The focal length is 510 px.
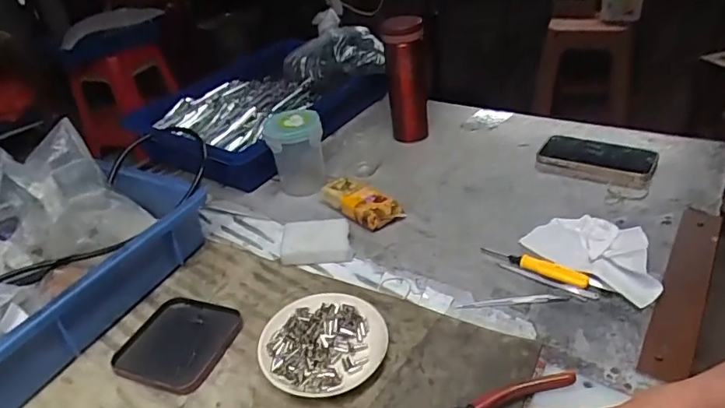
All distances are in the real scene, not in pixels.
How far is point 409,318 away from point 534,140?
1.159 feet

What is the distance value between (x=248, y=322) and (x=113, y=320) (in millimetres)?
153

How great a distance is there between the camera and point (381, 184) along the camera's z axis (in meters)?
0.738

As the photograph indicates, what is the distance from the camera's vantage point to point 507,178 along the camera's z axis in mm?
667

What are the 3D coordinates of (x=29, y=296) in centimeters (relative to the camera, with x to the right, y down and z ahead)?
(-34.9, 9.7, 53.2)

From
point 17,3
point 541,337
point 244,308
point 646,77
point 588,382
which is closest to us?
point 588,382

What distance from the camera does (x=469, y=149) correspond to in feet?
2.437

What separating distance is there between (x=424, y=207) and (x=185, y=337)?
32.5cm

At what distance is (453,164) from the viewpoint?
2.341 feet

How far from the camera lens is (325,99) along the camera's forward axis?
2.734ft

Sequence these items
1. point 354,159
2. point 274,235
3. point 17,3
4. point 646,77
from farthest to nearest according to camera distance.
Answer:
1. point 17,3
2. point 646,77
3. point 354,159
4. point 274,235

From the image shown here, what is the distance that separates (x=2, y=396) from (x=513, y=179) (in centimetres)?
59.5

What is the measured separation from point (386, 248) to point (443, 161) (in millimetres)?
187

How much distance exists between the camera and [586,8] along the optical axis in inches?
54.24

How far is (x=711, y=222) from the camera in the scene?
0.542m

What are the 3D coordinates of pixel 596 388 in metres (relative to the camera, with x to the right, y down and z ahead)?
(0.189, 0.149, 0.411)

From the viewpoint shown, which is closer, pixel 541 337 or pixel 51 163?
pixel 541 337

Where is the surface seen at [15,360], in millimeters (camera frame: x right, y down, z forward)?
(-306, 138, 448)

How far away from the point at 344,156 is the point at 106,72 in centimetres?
152.0

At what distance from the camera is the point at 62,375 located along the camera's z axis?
0.496 metres

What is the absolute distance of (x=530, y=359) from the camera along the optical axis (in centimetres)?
44.9

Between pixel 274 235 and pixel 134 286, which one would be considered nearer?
pixel 134 286

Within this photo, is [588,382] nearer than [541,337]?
Yes
